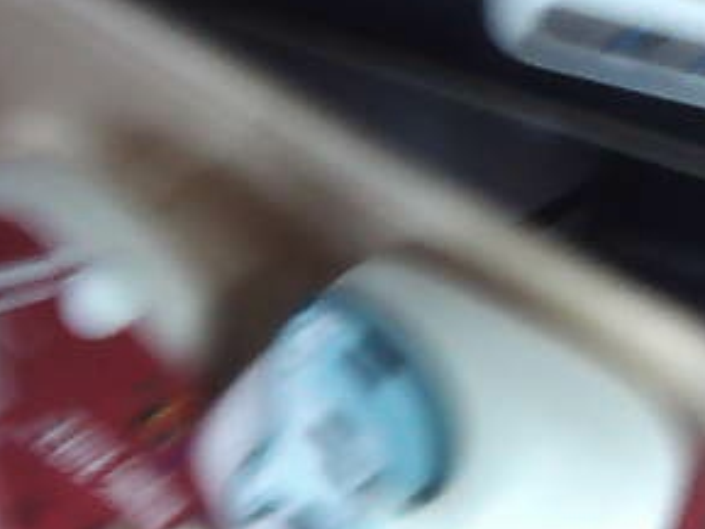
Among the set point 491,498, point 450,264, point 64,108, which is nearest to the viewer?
point 491,498

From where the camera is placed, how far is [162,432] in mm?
157

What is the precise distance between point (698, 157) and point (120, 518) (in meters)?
0.10

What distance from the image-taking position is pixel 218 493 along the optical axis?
15.9cm

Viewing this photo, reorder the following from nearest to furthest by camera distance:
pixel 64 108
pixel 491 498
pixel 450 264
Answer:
pixel 491 498, pixel 450 264, pixel 64 108

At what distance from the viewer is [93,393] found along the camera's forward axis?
0.500 ft

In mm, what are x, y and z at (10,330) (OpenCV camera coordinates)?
(-44, 9, 152)

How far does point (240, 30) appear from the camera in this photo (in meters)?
0.17

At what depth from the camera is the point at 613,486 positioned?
0.472ft

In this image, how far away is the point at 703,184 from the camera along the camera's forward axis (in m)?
0.20

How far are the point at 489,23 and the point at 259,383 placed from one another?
66mm

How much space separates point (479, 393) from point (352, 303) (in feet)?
0.07

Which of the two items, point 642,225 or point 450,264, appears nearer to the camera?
point 450,264

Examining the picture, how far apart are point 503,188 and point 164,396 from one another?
0.08 m

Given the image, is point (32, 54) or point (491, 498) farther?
point (32, 54)

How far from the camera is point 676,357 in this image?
0.16 metres

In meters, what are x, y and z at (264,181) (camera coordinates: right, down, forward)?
(-0.014, -0.013, 0.182)

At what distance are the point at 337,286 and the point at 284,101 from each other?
3.4 cm

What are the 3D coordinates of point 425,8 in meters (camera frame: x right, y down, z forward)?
(0.011, -0.039, 0.173)

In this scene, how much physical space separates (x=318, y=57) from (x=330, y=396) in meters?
0.06

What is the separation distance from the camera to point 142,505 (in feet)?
0.52

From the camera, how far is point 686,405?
158 millimetres
